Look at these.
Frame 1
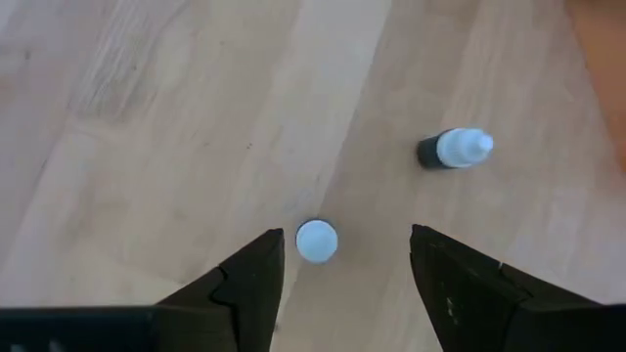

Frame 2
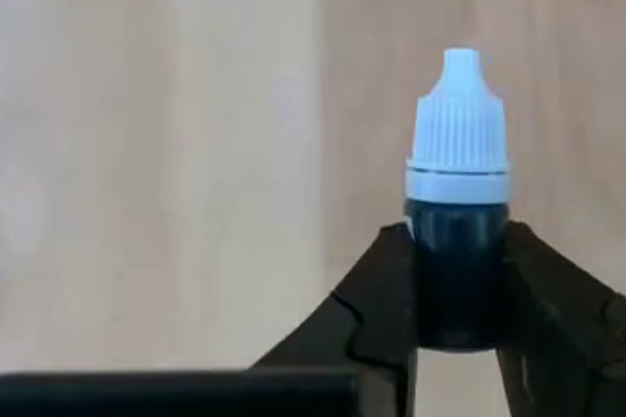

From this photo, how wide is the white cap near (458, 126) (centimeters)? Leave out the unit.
1.6
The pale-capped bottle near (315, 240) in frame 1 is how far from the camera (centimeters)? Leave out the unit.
13.6
